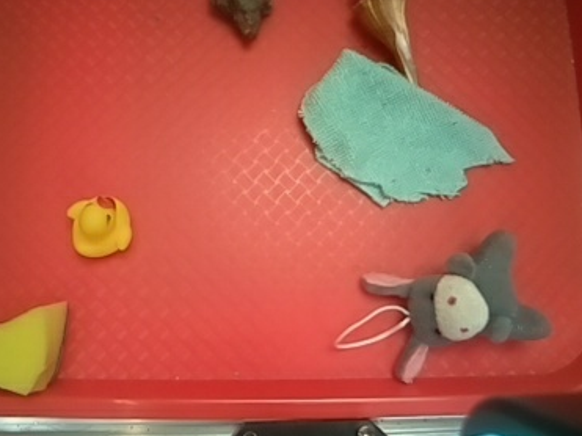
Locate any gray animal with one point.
<461, 303>

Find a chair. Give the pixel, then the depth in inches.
No chair in view.

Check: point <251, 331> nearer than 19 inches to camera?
Yes.

